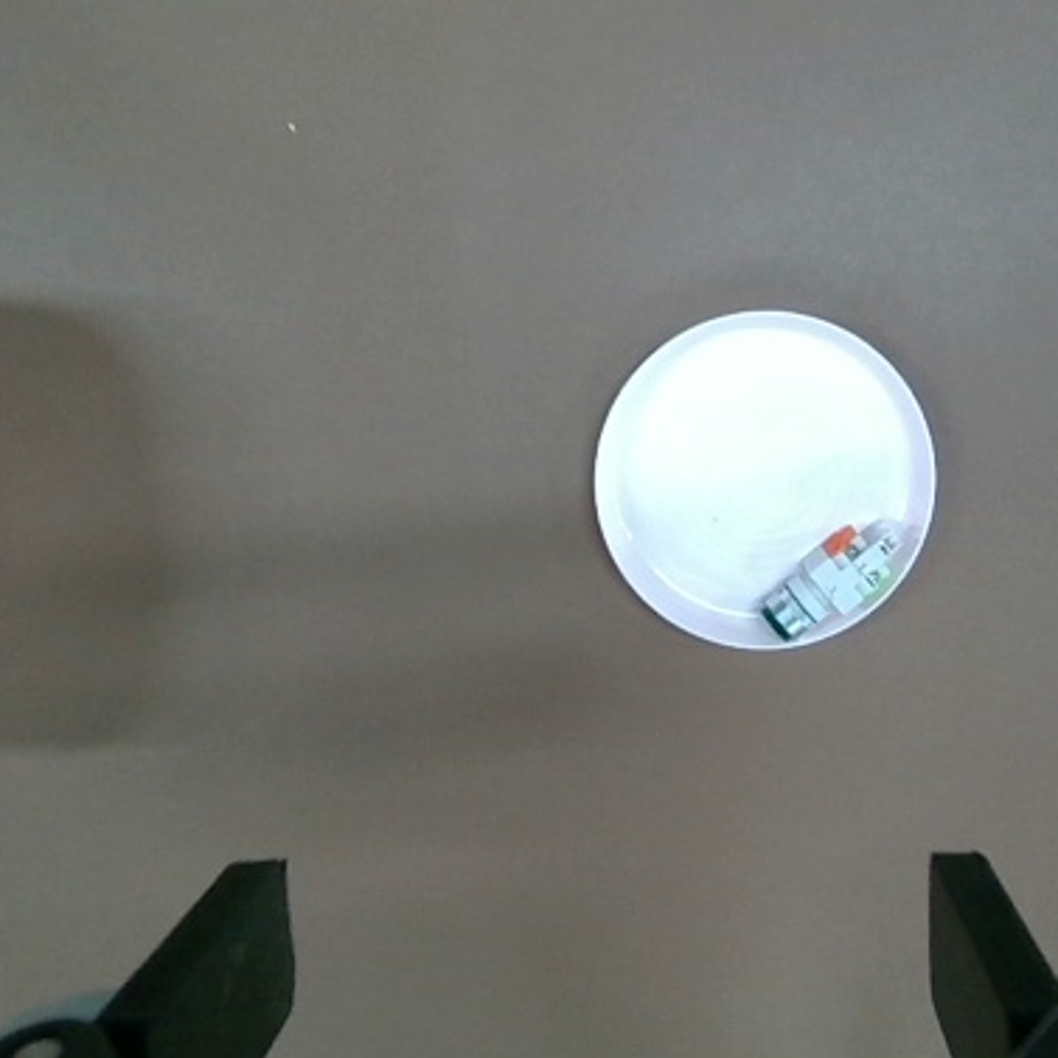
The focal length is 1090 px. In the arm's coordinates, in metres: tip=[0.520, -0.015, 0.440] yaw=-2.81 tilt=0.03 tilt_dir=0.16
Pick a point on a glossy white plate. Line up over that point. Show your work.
Glossy white plate: at (717, 478)
Going straight down, the gripper lands at: (678, 501)
Error right in the picture ~ 0.021 m
Error up in the picture ~ 0.012 m
Picture right, in the arm's axes = (cos(yaw), sin(yaw)) = (cos(-2.81), sin(-2.81)) = (-0.946, -0.326)
Picture up, in the arm's axes = (-sin(yaw), cos(yaw)) = (0.326, -0.946)
Move = error right * picture right + error up * picture up = 0.021 * (-0.946, -0.326) + 0.012 * (0.326, -0.946) = (-0.016, -0.018) m
New position = tip + move = (0.520, -0.015) + (-0.016, -0.018) = (0.504, -0.033) m
Distance to move = sqrt((-0.016)**2 + (-0.018)**2) = 0.024 m
Lined up to begin with (within 0.02 m)? 0.024 >= 0.02, so no
